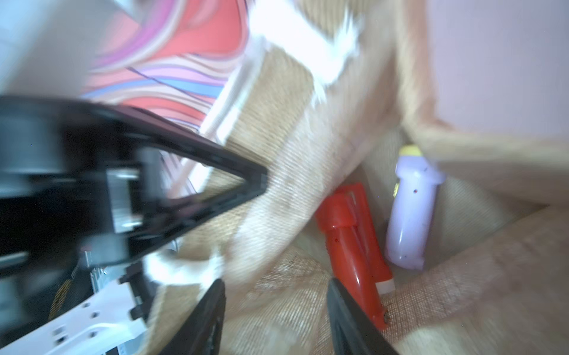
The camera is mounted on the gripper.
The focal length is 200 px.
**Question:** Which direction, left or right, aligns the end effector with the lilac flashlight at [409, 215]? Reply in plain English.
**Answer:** To center on the lilac flashlight at [409, 215], the arm must translate right.

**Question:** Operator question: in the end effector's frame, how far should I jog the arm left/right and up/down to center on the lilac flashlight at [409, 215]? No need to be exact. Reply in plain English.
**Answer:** The sideways and vertical offset from the gripper's axis to the lilac flashlight at [409, 215] is 14cm right and 4cm down.

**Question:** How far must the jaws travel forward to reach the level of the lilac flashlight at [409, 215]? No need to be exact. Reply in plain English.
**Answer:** Measured along the approach axis, the fingertips are short of the lilac flashlight at [409, 215] by 11cm.

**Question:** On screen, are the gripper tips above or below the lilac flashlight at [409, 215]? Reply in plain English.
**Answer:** In the photo, the gripper tips are below the lilac flashlight at [409, 215].

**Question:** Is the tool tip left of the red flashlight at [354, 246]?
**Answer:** Yes.

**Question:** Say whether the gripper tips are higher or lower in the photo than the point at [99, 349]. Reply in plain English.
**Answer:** In the photo, the gripper tips appear higher than the point at [99, 349].

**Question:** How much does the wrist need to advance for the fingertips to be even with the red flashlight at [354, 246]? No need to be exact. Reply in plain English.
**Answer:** The red flashlight at [354, 246] lies ahead of the gripper tips, along the gripper axis, by 9cm.

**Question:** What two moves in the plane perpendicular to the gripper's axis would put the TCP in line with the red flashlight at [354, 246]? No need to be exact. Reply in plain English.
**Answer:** Aligning the claw with the red flashlight at [354, 246] in the end effector's frame takes 8cm right and 6cm down.

